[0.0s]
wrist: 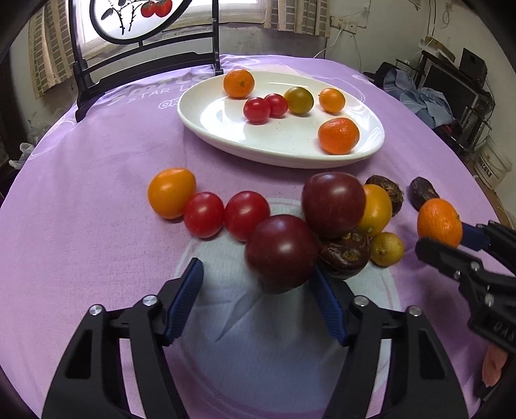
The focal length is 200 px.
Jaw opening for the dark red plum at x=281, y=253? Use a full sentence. For the dark red plum at x=281, y=253, the width is 36 mm.
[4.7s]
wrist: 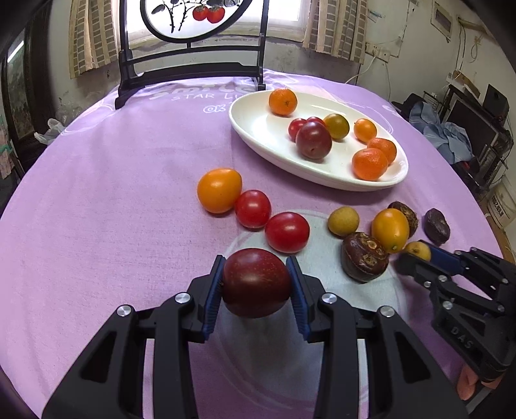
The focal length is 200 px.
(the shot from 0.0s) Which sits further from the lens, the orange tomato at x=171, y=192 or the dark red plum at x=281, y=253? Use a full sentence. Comparing the dark red plum at x=281, y=253 with the orange tomato at x=171, y=192, the object at greater depth is the orange tomato.
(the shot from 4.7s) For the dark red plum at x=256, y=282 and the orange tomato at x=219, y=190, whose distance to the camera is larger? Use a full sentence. Ranking the dark red plum at x=256, y=282 and the orange tomato at x=219, y=190 by depth, the farther comes out as the orange tomato.
